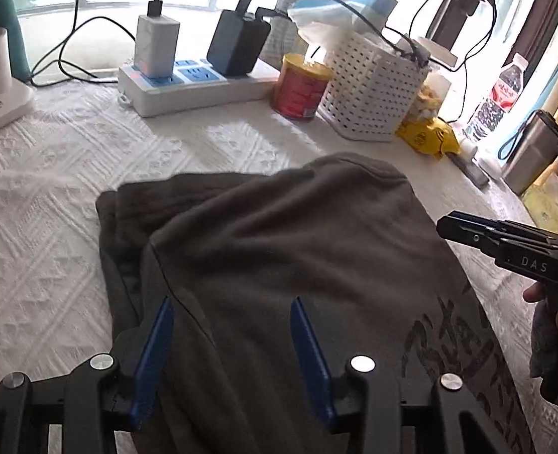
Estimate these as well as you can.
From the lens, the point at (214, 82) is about 27.6cm away.
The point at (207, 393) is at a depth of 12.1cm.
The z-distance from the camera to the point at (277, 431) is 12.1cm.
